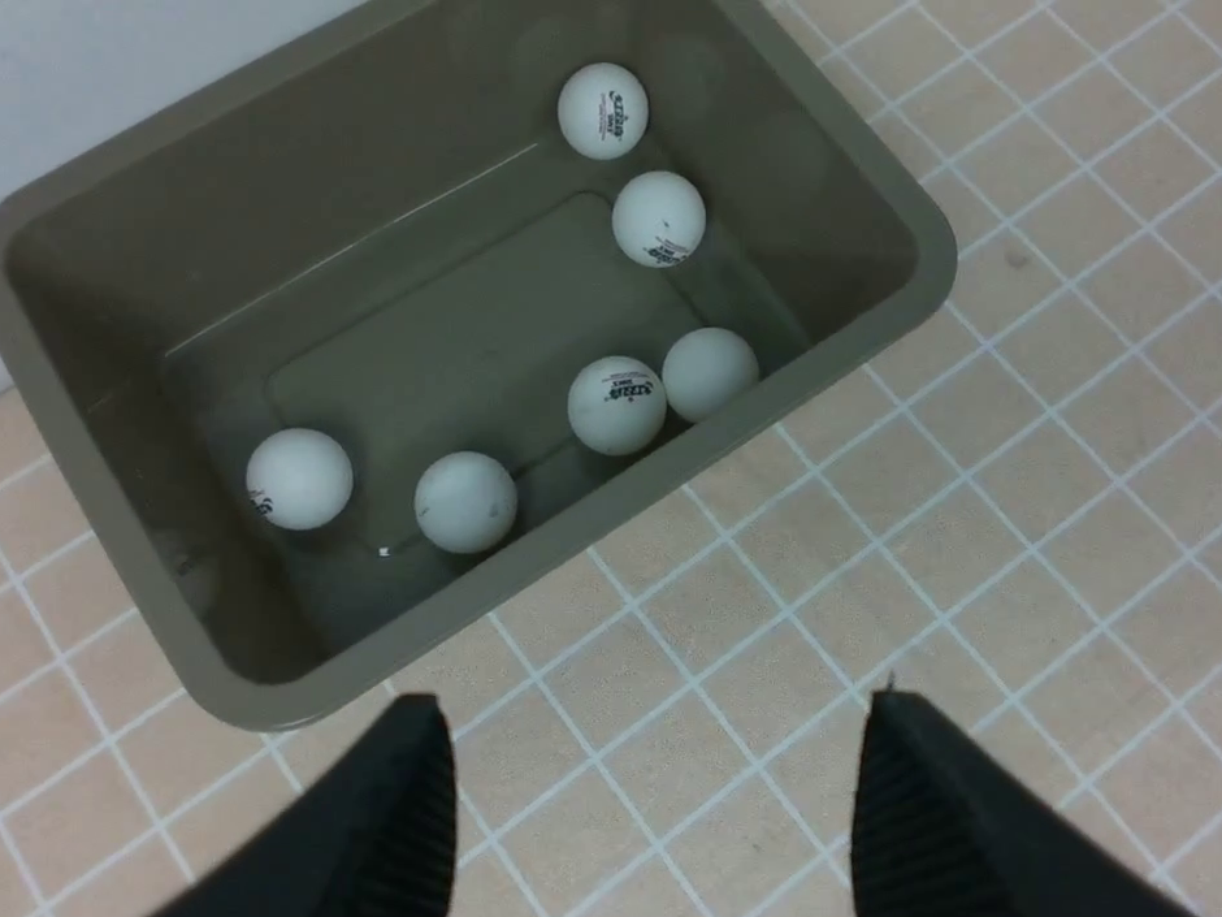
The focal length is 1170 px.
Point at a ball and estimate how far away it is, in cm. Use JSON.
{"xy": [302, 476], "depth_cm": 44.8}
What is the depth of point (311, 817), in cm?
8.9
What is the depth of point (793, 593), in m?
0.468
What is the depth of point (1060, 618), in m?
0.464
